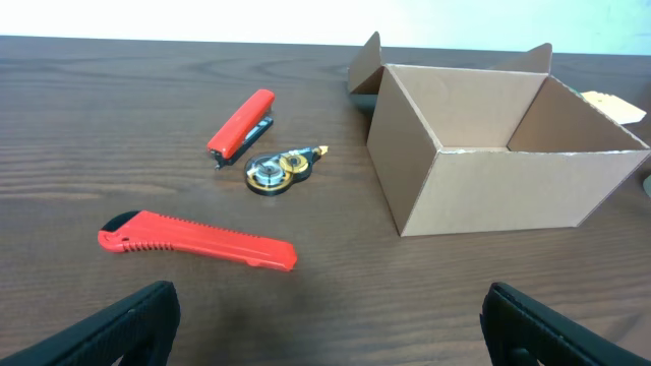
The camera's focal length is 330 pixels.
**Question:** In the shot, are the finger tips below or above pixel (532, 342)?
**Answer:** Above.

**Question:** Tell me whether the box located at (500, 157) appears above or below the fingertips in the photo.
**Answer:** Above.

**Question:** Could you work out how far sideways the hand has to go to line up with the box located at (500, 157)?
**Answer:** Right: 12.5 cm.

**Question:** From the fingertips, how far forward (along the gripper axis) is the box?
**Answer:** Around 15.2 cm.

